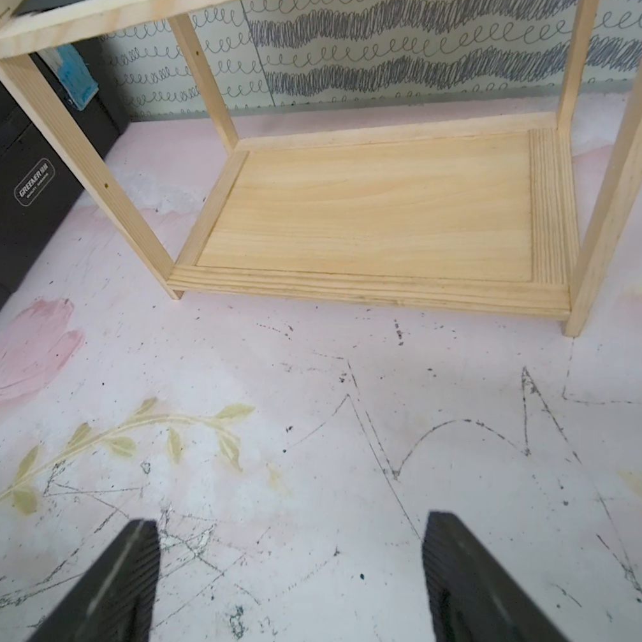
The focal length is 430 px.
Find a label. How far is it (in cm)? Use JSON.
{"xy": [35, 181], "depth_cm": 47.0}
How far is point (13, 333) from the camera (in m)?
0.42
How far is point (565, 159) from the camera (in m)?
0.31
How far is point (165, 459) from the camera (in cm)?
29.6
